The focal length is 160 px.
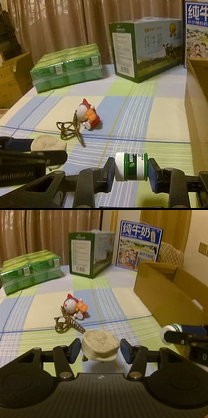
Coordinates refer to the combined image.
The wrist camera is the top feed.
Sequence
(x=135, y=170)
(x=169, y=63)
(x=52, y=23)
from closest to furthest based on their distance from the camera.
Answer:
(x=135, y=170), (x=169, y=63), (x=52, y=23)

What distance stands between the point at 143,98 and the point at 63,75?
0.984 ft

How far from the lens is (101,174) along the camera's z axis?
0.324 feet

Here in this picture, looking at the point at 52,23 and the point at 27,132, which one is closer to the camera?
the point at 27,132

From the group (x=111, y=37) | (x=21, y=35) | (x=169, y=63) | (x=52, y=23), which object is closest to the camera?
(x=111, y=37)

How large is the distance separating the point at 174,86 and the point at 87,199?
0.487m

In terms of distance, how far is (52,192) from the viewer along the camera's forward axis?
65 mm

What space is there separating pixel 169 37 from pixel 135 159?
547 mm

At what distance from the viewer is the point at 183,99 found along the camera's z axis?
418 mm

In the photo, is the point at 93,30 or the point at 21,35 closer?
the point at 93,30

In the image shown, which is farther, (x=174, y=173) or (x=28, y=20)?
(x=28, y=20)

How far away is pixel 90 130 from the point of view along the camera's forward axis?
0.377 m

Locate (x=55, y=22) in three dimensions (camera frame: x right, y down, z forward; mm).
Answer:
(-530, -846, 1520)

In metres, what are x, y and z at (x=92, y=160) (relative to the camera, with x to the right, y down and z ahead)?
(-0.024, 0.106, 0.298)

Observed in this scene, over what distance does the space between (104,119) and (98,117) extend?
29 millimetres

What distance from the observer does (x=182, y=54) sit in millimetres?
627

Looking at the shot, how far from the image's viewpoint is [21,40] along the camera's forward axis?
174.4 centimetres

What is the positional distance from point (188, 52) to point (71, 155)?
548 millimetres

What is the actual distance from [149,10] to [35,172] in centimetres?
144.8

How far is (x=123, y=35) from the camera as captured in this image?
0.493 metres

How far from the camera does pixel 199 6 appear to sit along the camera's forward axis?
0.429 meters

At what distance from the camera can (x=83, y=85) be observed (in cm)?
58.7

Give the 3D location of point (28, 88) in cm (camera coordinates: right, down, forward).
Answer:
(-62.1, -13.5, 124.7)
